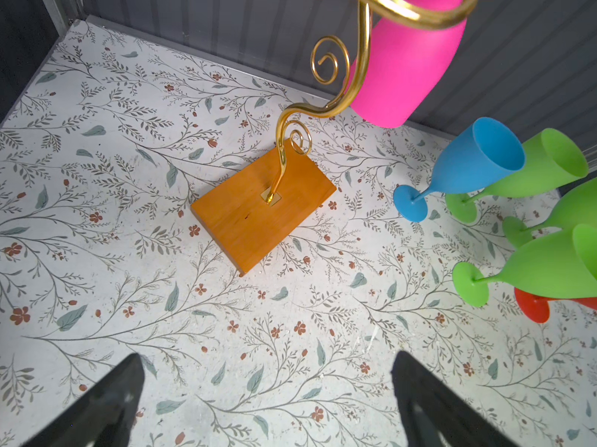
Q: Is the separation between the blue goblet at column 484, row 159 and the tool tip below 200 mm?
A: no
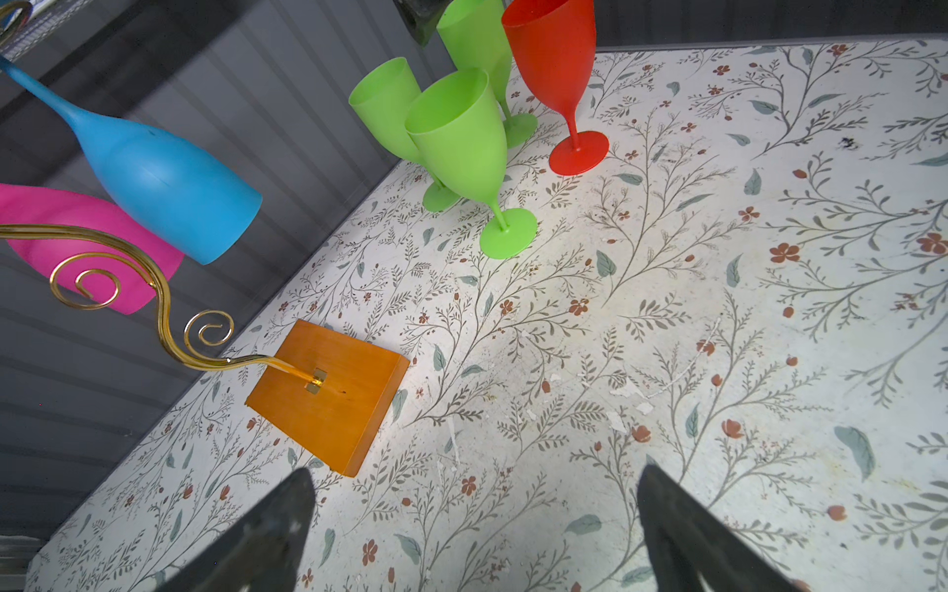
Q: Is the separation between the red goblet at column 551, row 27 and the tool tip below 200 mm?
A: no
